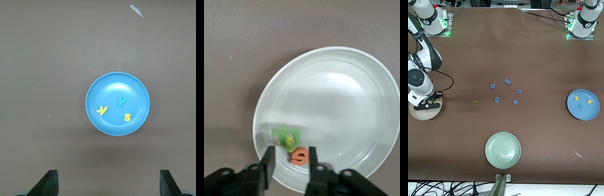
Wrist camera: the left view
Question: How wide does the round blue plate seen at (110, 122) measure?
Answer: 19.9 centimetres

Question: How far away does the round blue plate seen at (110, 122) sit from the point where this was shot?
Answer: 55.5 centimetres

